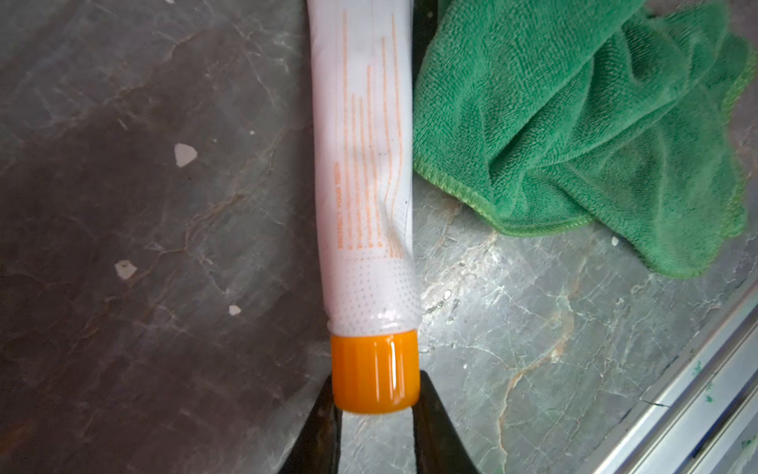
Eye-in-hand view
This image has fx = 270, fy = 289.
Using a camera-centered coordinate system with x right, y down, z forward, where is the tube, in meters?
(-0.006, -0.071, 0.099)
